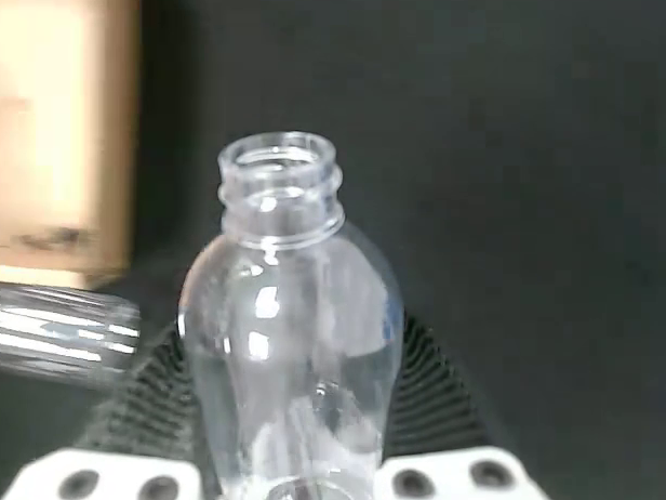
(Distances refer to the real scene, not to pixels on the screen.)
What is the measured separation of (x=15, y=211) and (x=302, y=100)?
14.2cm

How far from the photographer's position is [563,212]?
10.04 inches

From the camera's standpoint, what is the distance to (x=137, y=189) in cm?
23.0

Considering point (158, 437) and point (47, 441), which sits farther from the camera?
point (47, 441)

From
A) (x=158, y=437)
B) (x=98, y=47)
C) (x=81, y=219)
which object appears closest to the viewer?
(x=158, y=437)

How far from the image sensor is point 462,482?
0.076 metres

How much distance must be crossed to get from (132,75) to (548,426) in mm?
268

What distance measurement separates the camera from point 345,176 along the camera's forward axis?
239 millimetres

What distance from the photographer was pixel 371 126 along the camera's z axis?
238 millimetres

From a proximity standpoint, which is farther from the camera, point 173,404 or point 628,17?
point 628,17

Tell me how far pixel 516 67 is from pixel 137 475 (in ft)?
0.791

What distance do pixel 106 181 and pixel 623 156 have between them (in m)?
0.243

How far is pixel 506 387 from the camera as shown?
0.856 feet

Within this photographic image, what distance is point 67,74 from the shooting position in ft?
0.725

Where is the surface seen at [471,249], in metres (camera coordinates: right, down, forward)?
(0.071, 0.000, 0.253)

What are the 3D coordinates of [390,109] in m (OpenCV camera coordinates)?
(0.028, -0.068, 0.239)

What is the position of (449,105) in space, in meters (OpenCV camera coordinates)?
(0.057, -0.071, 0.242)

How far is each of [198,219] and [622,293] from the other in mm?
222

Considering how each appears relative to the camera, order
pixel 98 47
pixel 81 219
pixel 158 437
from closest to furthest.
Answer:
pixel 158 437, pixel 98 47, pixel 81 219

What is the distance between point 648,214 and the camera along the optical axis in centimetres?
25.9

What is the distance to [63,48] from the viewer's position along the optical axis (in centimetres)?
22.0

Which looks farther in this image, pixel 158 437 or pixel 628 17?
pixel 628 17

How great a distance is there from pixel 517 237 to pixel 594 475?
13.7cm
